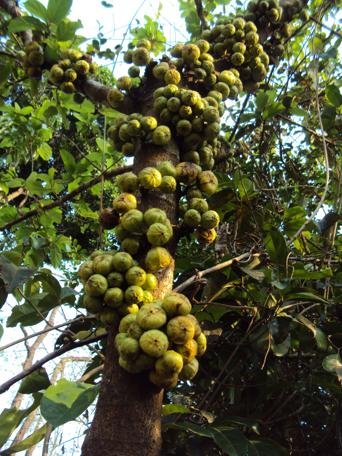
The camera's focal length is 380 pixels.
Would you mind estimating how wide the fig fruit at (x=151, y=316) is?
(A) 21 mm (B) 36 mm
B
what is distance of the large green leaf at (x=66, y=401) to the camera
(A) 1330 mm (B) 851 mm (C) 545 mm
C
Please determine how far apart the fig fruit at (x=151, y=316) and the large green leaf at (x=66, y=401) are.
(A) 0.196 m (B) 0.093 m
A
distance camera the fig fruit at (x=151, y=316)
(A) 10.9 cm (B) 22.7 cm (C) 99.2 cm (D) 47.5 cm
D
